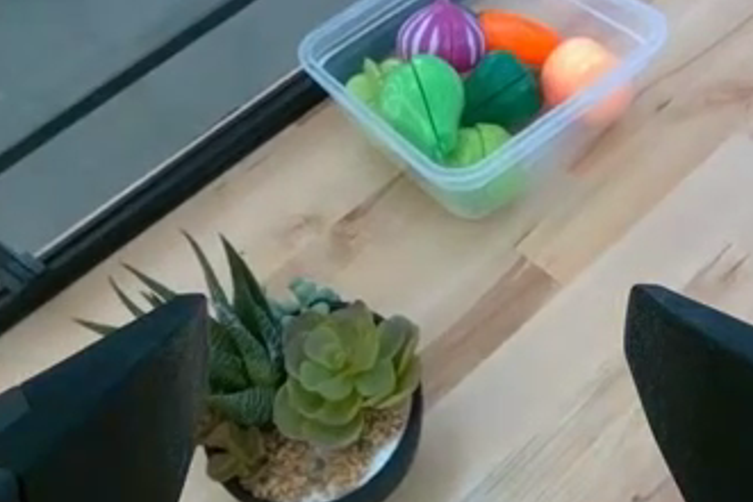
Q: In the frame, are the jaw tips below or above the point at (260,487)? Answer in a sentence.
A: The jaw tips appear above the point at (260,487) in the frame.
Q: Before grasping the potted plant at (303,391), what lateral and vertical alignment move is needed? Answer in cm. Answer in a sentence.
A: Slide 2.9 centimetres to the left and 13.1 centimetres down.
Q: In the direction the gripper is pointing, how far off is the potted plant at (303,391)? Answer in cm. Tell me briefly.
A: 16.9 centimetres ahead.
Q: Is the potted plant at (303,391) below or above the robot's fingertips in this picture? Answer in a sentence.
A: In the picture, the potted plant at (303,391) is below the robot's fingertips.
